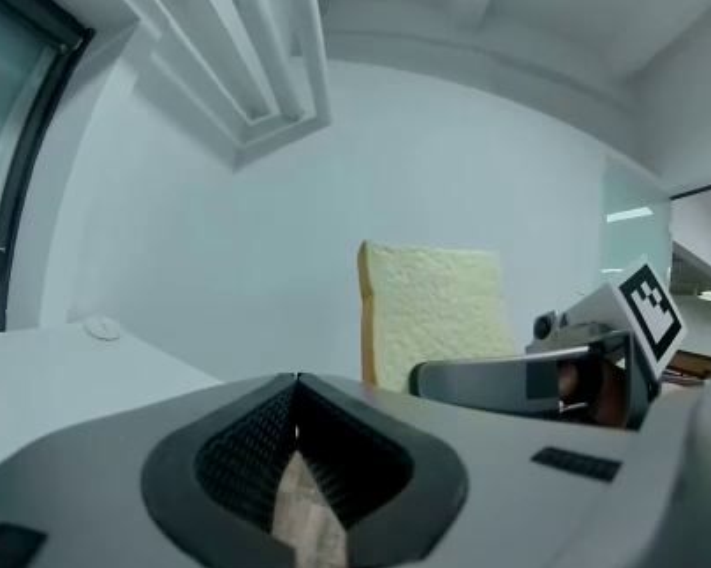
1. Which is further into the scene, the point at x=405, y=210 or the bread located at x=437, y=312?
The point at x=405, y=210
2. Is the point at x=78, y=148 nearer the camera than the point at x=227, y=238, or is it the reverse?
The point at x=78, y=148
3. Next, the distance between the point at x=405, y=210 and the bread located at x=437, y=312. No need to be exact. Don't use digits.
One hundred twenty-six centimetres
4. Find the distance between the point at x=229, y=301 and the point at x=227, y=238. No need to be exact. Don't use digits.
Thirty-six centimetres
5. Could you figure out which of the point at x=138, y=322 and the point at x=287, y=127 is farther away?
The point at x=287, y=127
6. Give me the range from the camera to the point at x=229, y=301. No need to be exact. Don't use digits.
One hundred thirty centimetres
7. How far into the scene is the point at x=384, y=134, counting from the camera? No need to be exact. Don't use digits.
One hundred thirty-eight centimetres
